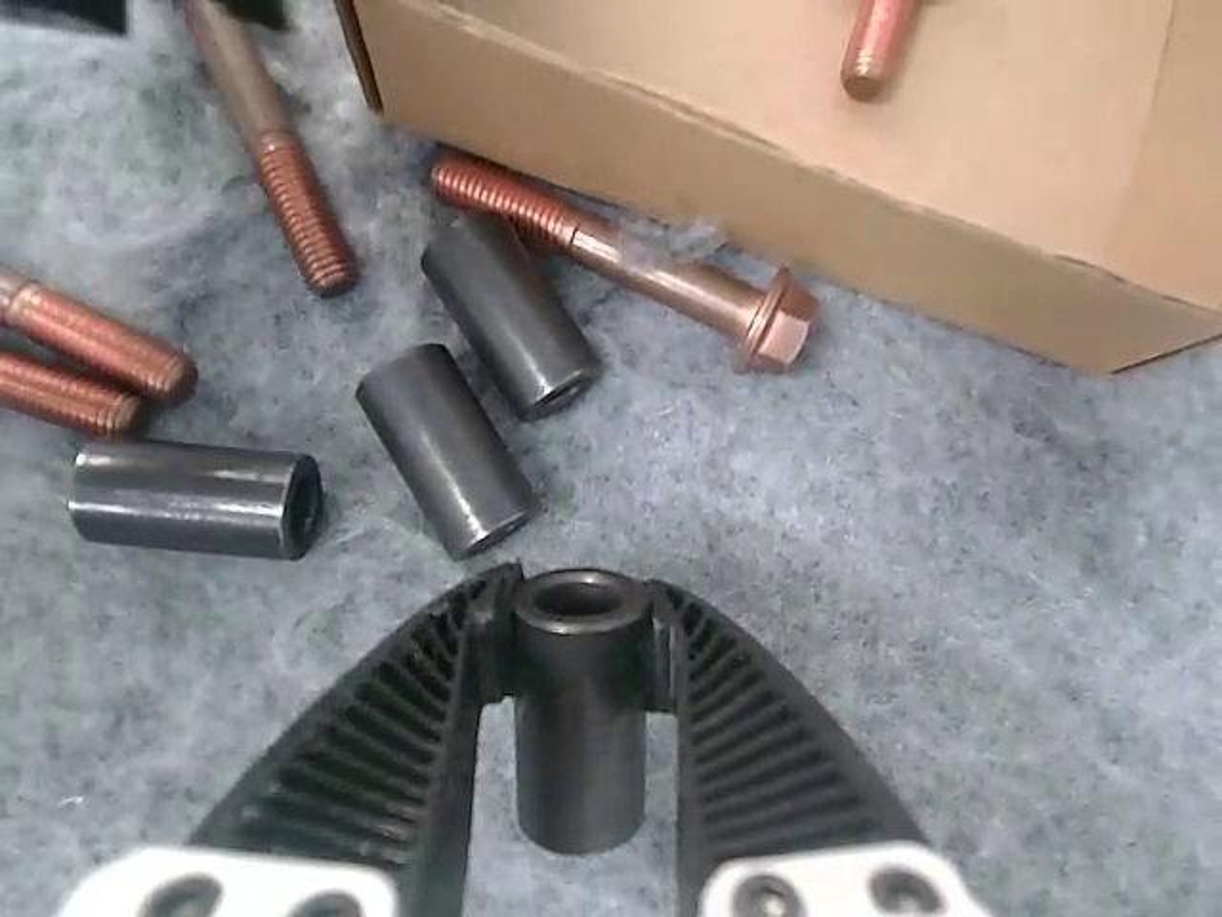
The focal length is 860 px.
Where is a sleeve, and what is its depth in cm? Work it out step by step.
Position in the image: (575, 746)
Endpoints: (592, 570), (592, 853)
Span in the image = 853 - 570 = 283 px
Actual span ~ 3.9 cm
Depth = focal length * actual span / span in the image = 860 * 3.9 / 283 = 11.9 cm
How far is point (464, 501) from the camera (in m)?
0.142
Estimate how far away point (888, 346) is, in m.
0.168
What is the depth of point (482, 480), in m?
0.143
